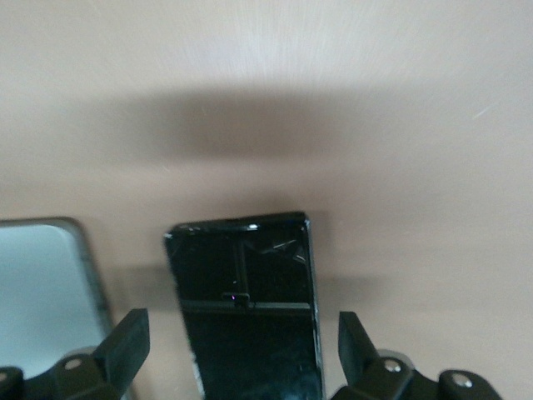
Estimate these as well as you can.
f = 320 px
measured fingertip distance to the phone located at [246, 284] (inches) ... 0.7
